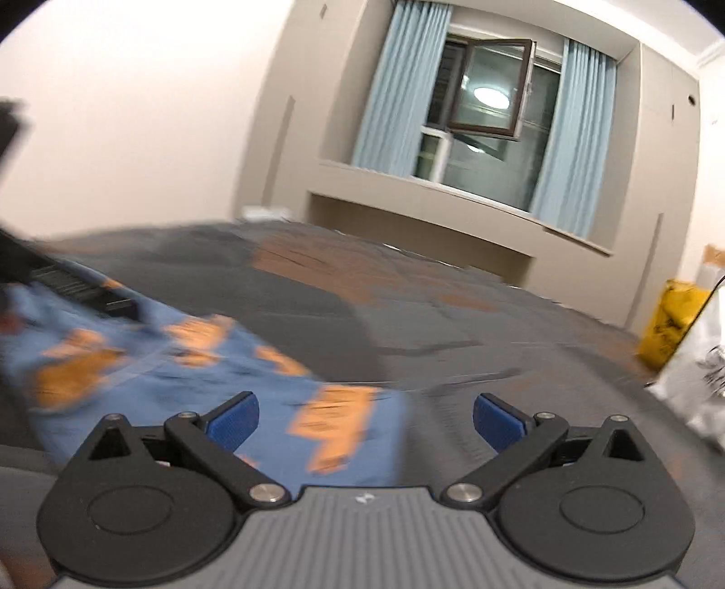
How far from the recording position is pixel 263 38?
1569mm

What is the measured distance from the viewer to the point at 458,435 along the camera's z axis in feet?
0.878

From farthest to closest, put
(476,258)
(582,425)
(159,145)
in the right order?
(476,258) > (159,145) > (582,425)

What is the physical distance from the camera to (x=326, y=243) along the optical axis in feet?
3.423

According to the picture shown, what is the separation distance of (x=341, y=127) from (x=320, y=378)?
2.111m

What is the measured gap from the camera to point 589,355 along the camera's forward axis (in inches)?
25.20

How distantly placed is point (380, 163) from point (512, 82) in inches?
51.59

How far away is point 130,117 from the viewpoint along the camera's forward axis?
109.5 cm

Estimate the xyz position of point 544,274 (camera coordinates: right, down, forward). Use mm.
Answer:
(989, -219, 1686)

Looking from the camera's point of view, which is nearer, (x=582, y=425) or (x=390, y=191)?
(x=582, y=425)

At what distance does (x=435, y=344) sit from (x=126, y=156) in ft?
5.427

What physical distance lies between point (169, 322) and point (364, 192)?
5.600 ft

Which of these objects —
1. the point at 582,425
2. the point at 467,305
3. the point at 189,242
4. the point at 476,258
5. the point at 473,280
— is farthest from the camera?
the point at 476,258

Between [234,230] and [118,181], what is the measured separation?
3.147ft

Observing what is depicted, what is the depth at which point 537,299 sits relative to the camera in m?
1.198

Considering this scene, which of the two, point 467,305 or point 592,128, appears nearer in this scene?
point 467,305

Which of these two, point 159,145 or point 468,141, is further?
point 468,141

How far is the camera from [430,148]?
89.49 inches

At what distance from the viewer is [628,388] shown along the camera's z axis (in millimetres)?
500

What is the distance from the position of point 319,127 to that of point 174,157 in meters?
0.867

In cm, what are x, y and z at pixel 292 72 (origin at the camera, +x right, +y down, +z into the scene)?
(-47.3, -155.2, 172.6)

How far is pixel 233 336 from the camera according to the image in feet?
0.983

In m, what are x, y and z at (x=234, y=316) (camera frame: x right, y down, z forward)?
(-0.156, 0.004, 0.377)
